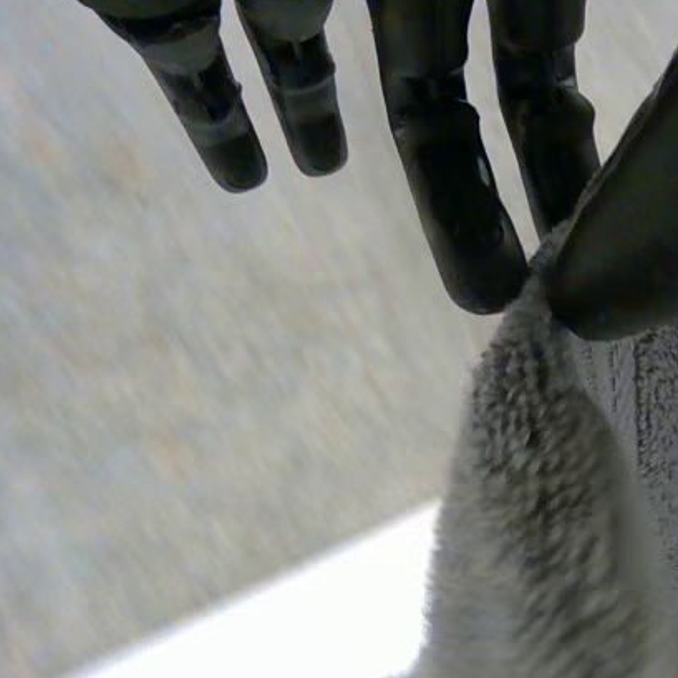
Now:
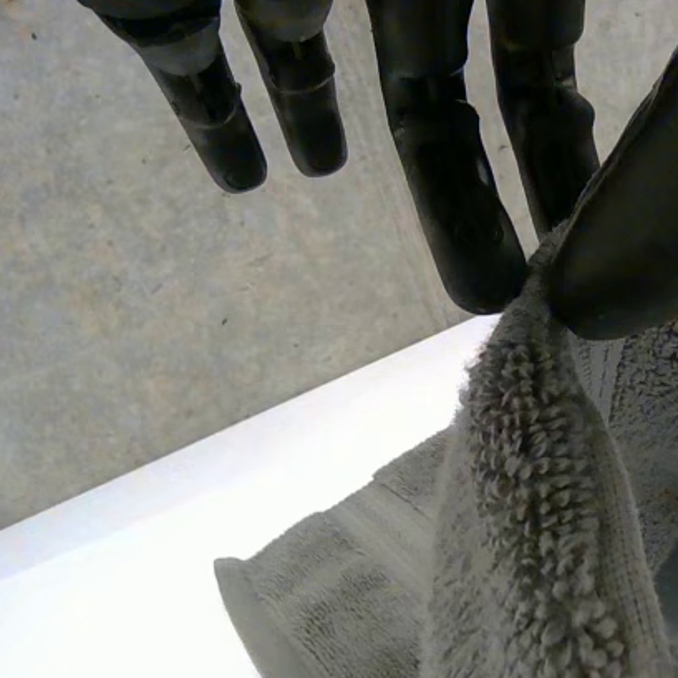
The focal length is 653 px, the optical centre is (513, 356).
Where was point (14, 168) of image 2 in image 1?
[111, 319]
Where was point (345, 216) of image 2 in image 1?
[416, 354]
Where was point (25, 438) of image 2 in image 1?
[94, 584]
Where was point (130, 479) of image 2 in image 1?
[193, 629]
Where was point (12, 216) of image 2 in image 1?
[104, 363]
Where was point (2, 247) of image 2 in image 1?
[92, 394]
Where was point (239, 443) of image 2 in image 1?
[306, 591]
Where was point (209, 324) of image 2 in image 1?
[280, 464]
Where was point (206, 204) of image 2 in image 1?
[283, 347]
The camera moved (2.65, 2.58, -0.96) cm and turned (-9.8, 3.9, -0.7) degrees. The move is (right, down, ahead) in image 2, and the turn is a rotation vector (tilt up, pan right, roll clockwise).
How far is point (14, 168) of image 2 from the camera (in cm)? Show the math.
In image 1: (111, 319)
Lens distortion: too large to triangulate
Estimated depth: about 54.1 cm
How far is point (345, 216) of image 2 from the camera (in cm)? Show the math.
In image 1: (416, 354)
Lens distortion: small
Without the rotation = (416, 354) rotated by (9.8, -3.9, 0.7) degrees = (369, 239)
Shift in x = 369 - 345 = 24 px
Pixels from centre = 369 - 513 = -144 px
Depth = (focal length * move right - pixels from centre * move ahead) / shift = (653 * 2.65 - (-144) * (-0.96)) / 24 = (1730.45 - 138.24) / 24 = 1592.21 / 24 = 66.3 cm
